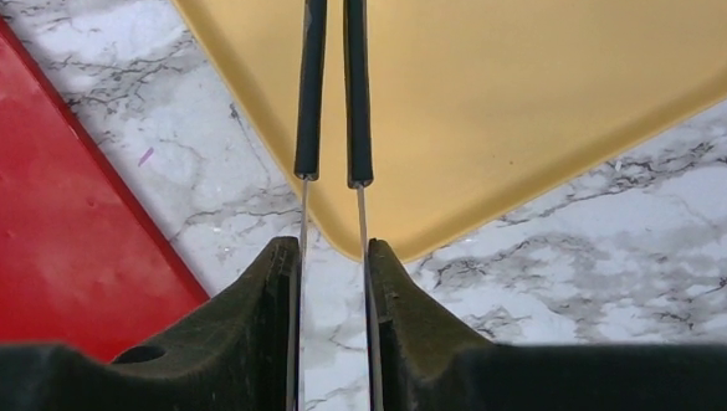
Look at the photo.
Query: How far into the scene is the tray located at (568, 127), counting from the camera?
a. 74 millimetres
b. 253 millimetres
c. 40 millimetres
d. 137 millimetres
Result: b.
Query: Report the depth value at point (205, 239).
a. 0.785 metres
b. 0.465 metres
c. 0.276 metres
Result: c.
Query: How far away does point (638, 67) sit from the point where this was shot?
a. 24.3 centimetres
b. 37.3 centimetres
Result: a.
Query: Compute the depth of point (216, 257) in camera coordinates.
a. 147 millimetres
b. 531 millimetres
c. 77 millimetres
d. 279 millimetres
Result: d.
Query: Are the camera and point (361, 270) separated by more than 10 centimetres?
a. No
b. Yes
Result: b.
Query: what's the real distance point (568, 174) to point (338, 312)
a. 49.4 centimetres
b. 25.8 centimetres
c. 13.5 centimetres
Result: c.
